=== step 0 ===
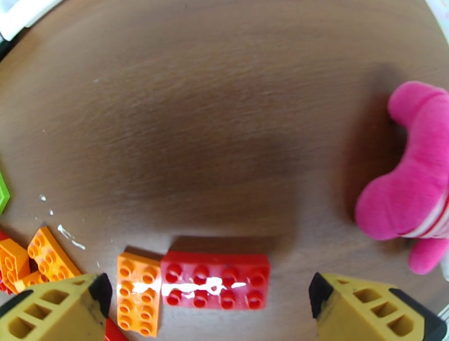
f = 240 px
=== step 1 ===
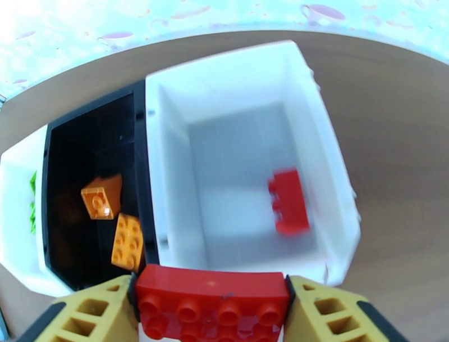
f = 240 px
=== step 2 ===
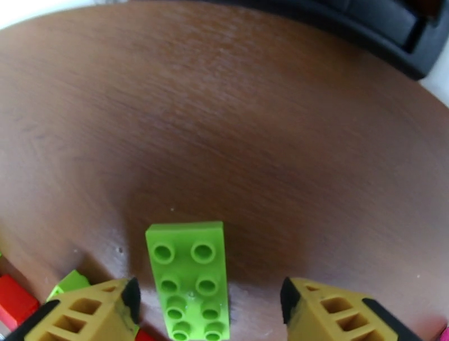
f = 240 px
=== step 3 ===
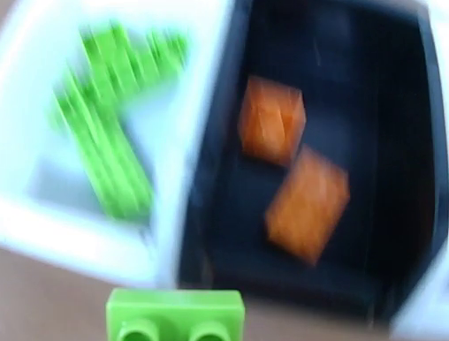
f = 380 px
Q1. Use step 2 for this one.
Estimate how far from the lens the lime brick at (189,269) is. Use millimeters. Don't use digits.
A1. Eighty-seven millimetres

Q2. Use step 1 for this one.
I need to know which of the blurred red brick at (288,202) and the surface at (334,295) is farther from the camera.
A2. The blurred red brick at (288,202)

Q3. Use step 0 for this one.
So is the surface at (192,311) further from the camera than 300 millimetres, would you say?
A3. No

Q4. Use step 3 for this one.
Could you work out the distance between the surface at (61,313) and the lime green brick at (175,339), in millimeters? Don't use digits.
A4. One hundred sixty millimetres

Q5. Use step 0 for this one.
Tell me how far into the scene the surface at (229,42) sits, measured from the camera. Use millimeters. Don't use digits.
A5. One hundred thirty-six millimetres

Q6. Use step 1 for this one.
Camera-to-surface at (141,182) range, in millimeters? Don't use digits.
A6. One hundred forty-seven millimetres

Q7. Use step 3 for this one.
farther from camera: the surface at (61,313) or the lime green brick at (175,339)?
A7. The surface at (61,313)

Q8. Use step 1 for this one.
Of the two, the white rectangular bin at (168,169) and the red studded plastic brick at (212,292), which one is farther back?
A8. The white rectangular bin

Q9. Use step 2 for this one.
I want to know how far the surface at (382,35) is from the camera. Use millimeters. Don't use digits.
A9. Fifty-two millimetres

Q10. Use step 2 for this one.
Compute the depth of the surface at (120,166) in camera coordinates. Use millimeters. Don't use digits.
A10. Ninety-four millimetres

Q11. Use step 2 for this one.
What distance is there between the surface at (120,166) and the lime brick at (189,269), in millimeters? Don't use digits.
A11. Fifty-one millimetres

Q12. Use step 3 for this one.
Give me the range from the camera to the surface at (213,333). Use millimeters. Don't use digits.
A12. Seventy-four millimetres

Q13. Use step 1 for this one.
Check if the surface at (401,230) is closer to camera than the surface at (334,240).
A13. No

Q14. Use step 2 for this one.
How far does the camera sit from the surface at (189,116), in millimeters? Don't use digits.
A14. Ninety millimetres

